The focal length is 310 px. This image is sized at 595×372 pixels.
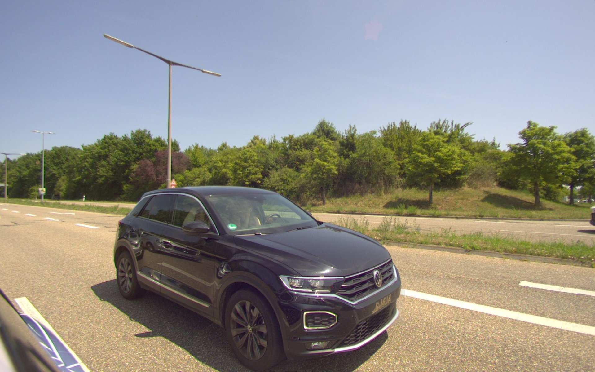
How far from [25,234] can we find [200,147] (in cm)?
4957

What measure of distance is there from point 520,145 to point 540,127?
207 centimetres

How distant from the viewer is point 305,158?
34357mm

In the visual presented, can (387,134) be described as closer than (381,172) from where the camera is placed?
No

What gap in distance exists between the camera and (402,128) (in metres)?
32.8

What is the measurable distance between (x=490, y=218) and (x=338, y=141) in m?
24.4

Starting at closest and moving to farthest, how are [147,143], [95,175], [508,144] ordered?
[508,144] → [147,143] → [95,175]

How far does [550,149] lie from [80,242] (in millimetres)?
30056

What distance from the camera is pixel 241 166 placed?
34.2m

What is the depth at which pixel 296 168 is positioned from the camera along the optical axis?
1433 inches

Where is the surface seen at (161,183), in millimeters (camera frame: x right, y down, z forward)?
(-20126, -272, 47427)

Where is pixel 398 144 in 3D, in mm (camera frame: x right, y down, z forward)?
(11401, -4208, 33469)

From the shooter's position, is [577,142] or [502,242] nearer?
[502,242]

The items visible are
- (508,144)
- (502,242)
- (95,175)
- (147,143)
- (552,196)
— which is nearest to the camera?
(502,242)

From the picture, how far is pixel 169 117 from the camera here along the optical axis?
1783 centimetres

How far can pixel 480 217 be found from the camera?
55.7 ft

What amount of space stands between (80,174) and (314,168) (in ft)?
197

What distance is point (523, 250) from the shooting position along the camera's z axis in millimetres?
6595

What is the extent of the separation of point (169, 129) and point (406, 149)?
2315 centimetres

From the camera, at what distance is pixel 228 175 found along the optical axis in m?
38.2

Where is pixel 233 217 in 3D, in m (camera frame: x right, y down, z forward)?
(-0.83, 0.44, 4.35)

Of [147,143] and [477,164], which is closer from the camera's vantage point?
[477,164]

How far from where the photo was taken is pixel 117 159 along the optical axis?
180 feet
